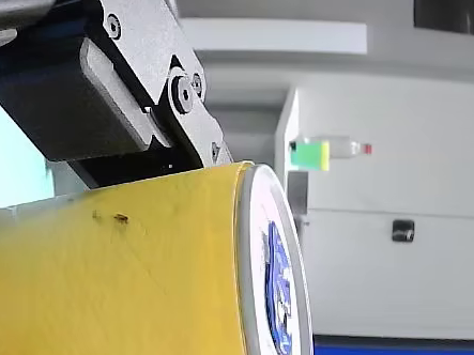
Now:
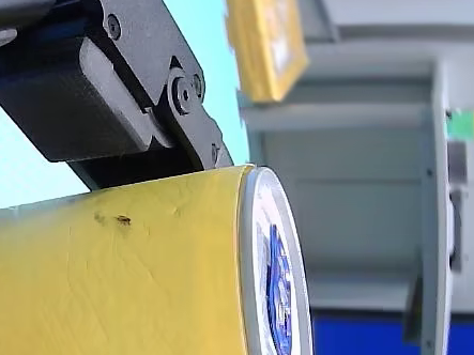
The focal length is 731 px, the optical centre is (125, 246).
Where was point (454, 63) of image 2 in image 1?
[307, 91]
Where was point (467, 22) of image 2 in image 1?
[327, 50]
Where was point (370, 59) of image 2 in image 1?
[219, 84]
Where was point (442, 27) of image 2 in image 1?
[299, 54]
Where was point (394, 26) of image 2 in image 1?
[248, 51]
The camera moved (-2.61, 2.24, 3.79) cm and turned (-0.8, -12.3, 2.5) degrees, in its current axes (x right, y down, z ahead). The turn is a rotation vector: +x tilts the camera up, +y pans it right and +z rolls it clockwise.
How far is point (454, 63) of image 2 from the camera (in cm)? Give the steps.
Same point in image 1: (307, 91)
Lens distortion: too large to triangulate
Depth ≈ 215.0 cm
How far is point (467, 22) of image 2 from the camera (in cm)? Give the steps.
Same point in image 1: (327, 50)
Lens distortion: too large to triangulate
Depth ≈ 221.1 cm
